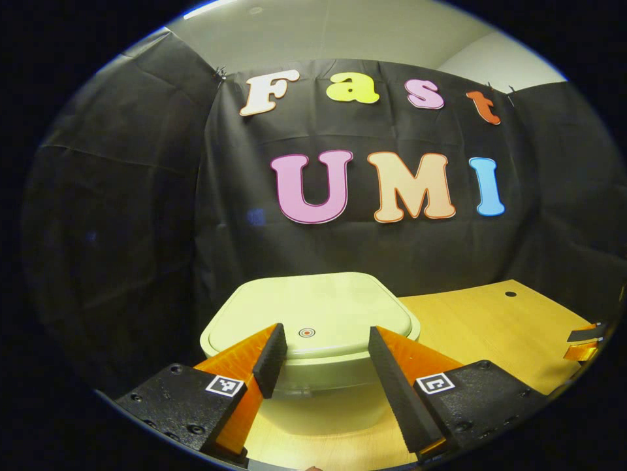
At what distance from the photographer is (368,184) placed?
0.688 metres

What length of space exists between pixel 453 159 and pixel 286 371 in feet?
2.944

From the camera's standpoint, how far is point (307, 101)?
2.233 feet

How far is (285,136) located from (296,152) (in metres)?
0.093

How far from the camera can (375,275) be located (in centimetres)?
71.6

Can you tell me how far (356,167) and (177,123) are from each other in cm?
71.5

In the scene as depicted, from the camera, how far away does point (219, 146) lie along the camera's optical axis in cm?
74.2

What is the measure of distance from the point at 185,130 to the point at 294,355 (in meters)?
0.891

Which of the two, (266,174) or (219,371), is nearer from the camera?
(219,371)

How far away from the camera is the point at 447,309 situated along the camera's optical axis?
53.8cm

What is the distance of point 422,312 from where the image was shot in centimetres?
55.3

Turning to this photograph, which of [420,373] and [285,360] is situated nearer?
[420,373]

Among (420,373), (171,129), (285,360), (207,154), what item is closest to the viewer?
(420,373)

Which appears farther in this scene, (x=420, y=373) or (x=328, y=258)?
(x=328, y=258)

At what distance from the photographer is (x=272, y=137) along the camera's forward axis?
70.6 cm

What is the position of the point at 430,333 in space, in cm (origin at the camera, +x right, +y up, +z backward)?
(31.0, -29.8, -42.9)

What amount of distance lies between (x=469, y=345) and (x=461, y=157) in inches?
30.09

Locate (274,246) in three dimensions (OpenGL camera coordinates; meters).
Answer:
(-0.143, -0.045, -0.744)

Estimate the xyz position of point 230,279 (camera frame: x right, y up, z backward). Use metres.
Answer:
(-0.333, -0.197, -0.758)

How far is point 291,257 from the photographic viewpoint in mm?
741

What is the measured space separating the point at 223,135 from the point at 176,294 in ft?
2.427

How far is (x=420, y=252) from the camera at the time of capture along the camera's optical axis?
685 mm

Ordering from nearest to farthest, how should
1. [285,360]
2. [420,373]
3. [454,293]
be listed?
[420,373] < [285,360] < [454,293]
